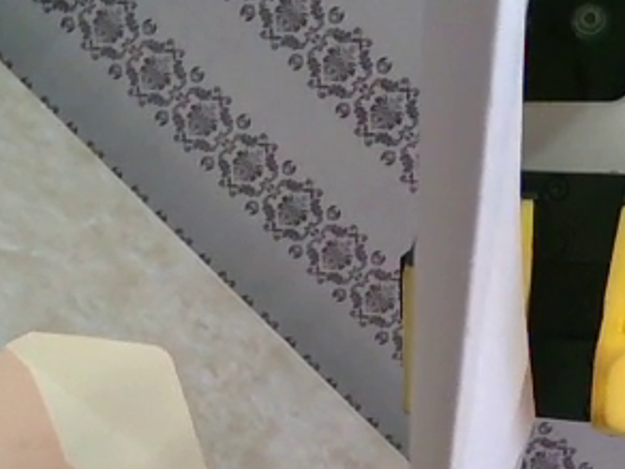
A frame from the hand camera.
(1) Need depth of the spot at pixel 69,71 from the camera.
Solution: approx. 34 inches
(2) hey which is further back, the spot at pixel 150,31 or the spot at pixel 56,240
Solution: the spot at pixel 150,31
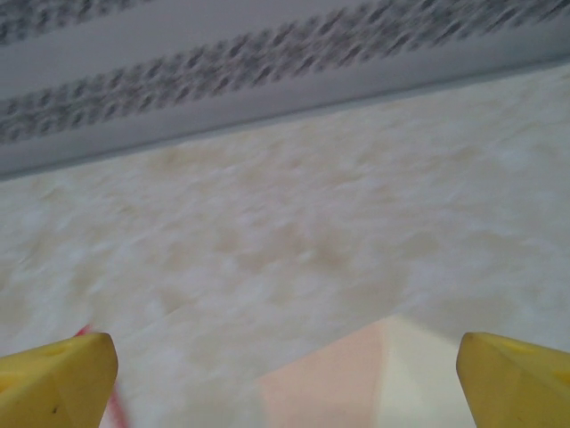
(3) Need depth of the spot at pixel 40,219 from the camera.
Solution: approx. 19 inches
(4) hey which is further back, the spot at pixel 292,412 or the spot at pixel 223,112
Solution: the spot at pixel 223,112
